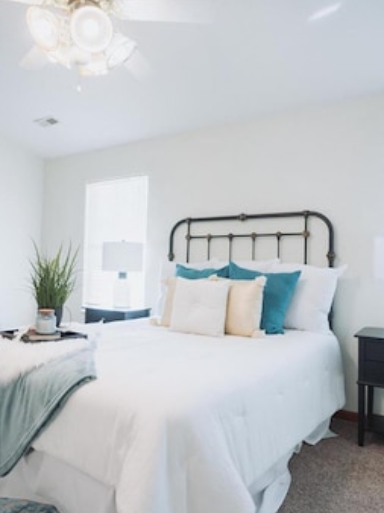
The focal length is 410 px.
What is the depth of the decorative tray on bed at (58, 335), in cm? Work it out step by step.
Opposite edges: (20, 335), (87, 335)
Actual size ≈ 36.9 cm
Size in pixels = 87 - 20 = 67 px
Distance = focal length · actual size / size in pixels = 410 · 36.9 / 67 = 225.8 cm
